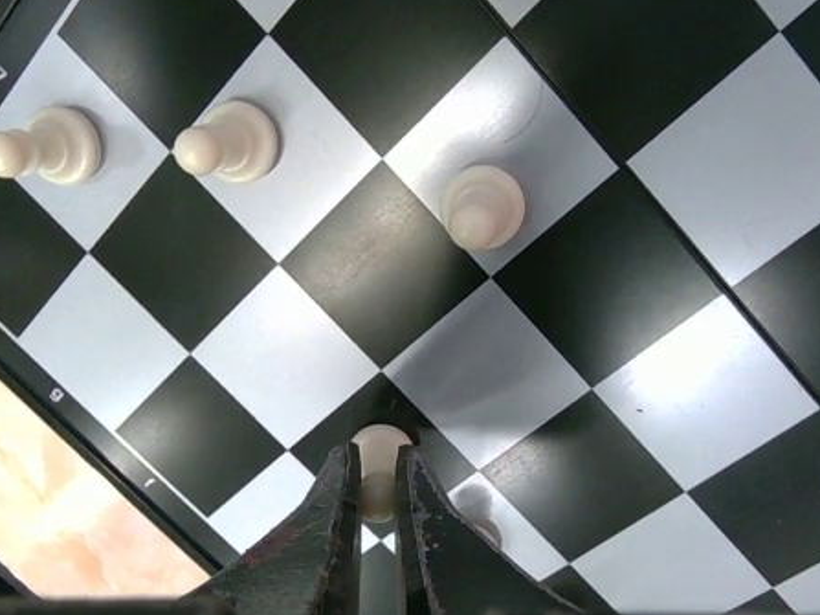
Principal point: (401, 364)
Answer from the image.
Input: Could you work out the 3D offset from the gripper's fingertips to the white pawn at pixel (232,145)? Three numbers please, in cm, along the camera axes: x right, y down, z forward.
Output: (-2.7, -6.0, -1.9)
